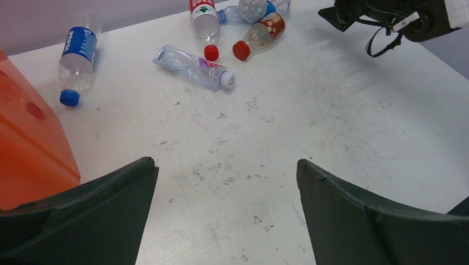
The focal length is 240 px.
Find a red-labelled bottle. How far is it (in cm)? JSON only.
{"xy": [267, 30], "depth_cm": 54.7}
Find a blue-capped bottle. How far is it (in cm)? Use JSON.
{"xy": [75, 63], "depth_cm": 46.7}
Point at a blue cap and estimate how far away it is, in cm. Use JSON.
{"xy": [69, 95], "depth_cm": 44.0}
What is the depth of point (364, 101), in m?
0.520
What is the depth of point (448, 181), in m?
0.438
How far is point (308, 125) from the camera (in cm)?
47.9
